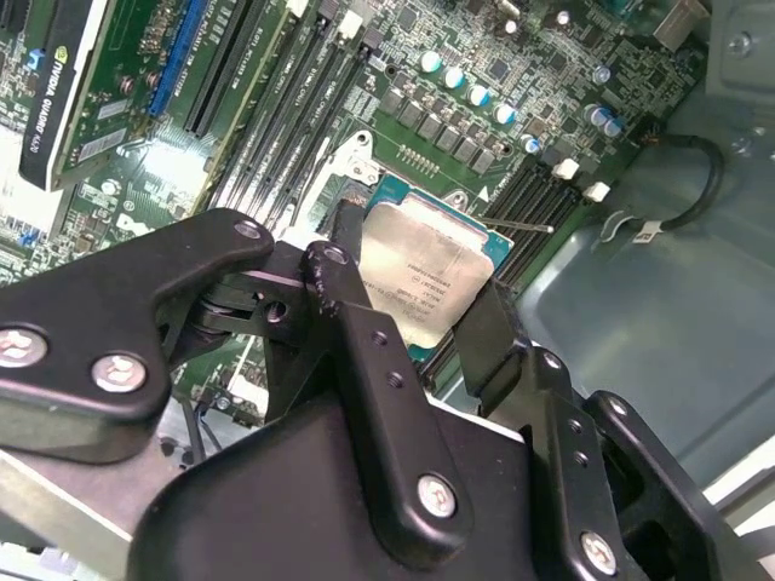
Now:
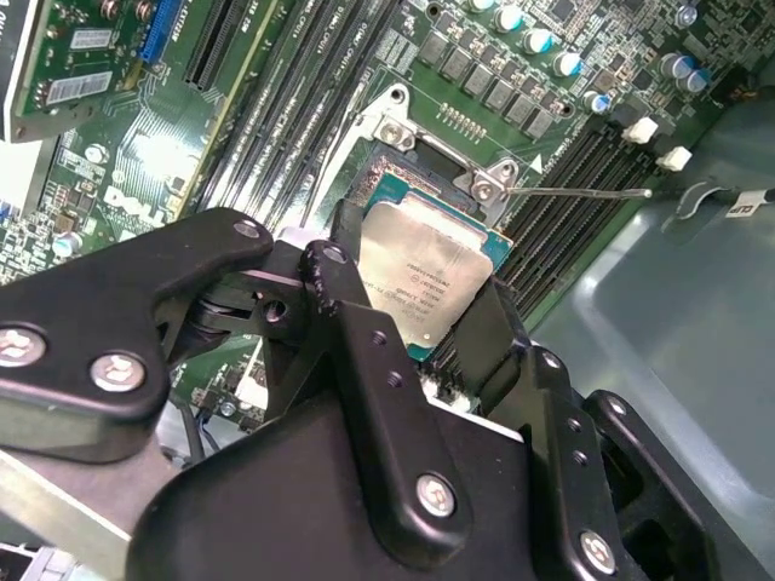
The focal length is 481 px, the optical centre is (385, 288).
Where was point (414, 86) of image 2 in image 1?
[377, 131]
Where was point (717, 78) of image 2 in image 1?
[632, 123]
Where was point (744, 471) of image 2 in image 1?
hidden
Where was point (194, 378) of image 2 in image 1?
[193, 376]
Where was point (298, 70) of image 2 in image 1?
[279, 119]
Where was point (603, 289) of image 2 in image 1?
[545, 301]
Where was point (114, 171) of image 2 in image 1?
[125, 201]
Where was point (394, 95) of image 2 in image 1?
[360, 138]
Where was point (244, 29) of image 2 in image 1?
[233, 86]
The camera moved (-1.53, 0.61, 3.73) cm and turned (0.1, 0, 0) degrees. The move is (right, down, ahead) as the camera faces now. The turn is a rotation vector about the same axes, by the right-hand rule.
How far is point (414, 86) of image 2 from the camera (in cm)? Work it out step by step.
Match in image 1: (377, 131)
Lens distortion: small
With the camera's turn undone = (377, 131) rotated by (-0.1, 0, 0) degrees = (377, 132)
Shift in y = 132 - 86 = 46 px
Pixels from centre = 132 - 288 = -156 px
Depth = (focal length * move down - pixels from centre * move ahead) / shift = (481 * 0.61 - (-156) * 3.73) / 46 = (293.41 - (-581.88)) / 46 = 875.29 / 46 = 19.0 cm
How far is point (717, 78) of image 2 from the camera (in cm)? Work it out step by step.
Match in image 1: (632, 123)
Lens distortion: small
With the camera's turn undone = (632, 123) rotated by (-0.1, 0, 0) degrees = (632, 124)
Shift in x = 632 - 717 = -85 px
Pixels from centre = 632 - 385 = 247 px
Depth = (focal length * move right - pixels from centre * move ahead) / shift = (481 * (-1.53) - 247 * 3.73) / (-85) = (-735.93 - 921.31) / (-85) = -1657.24 / (-85) = 19.5 cm
